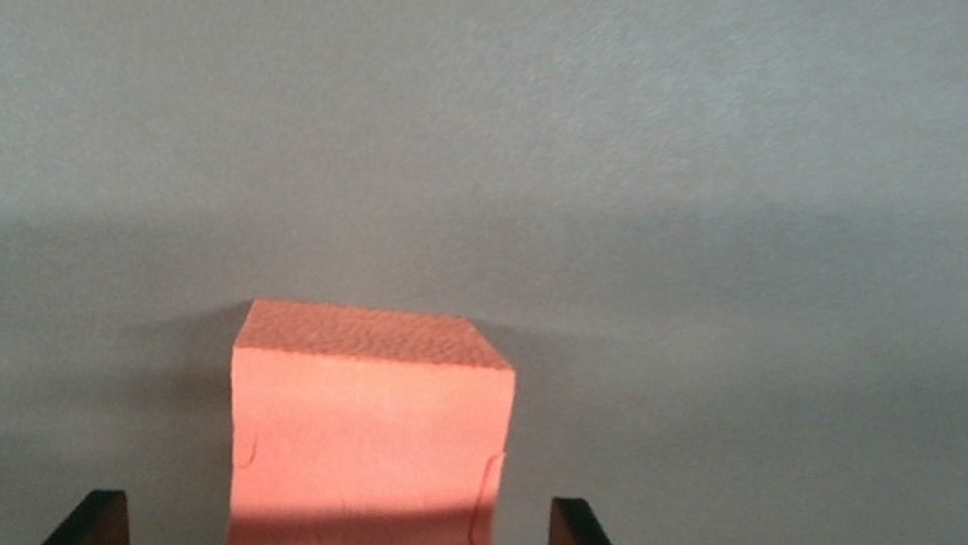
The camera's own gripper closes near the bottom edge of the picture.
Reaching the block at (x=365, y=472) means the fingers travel 0.7 cm right, 2.4 cm up and 2.3 cm back.
